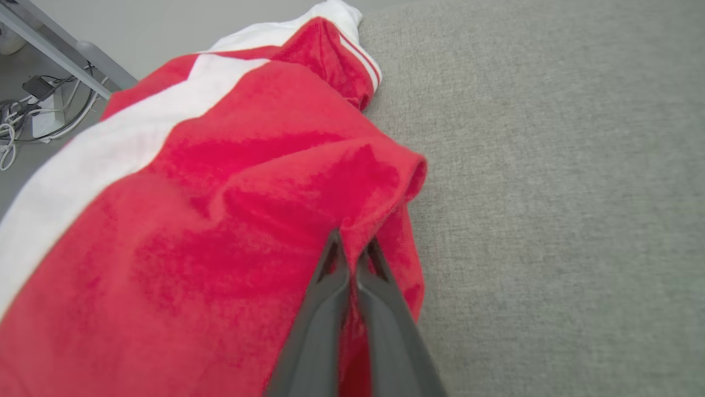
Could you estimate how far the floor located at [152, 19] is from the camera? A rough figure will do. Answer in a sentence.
The image puts the floor located at [152, 19] at a depth of 531 millimetres.
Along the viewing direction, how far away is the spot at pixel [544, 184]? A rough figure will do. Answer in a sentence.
In camera coordinates, the spot at pixel [544, 184] has a depth of 129 millimetres.
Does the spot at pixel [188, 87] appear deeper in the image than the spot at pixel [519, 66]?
Nope
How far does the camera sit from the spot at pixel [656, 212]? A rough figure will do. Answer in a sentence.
The camera sees the spot at pixel [656, 212] at a depth of 113 millimetres.
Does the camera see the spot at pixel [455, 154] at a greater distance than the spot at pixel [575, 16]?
Nope
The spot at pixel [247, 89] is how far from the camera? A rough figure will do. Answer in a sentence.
Along the camera's viewing axis, the spot at pixel [247, 89] is 129 millimetres out.
